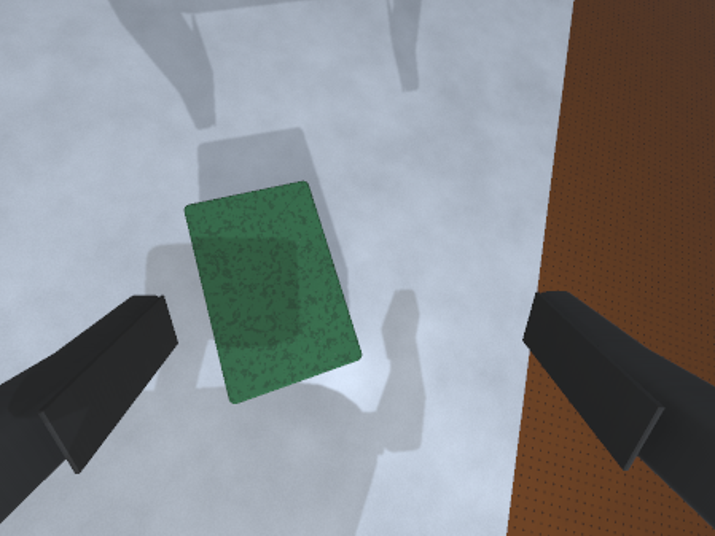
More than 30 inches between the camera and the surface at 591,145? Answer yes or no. yes
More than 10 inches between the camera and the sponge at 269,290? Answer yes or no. no
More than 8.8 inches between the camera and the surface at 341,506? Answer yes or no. no
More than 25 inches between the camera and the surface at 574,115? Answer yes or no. yes
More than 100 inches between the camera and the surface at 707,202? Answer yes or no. no
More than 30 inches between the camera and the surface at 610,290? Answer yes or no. yes
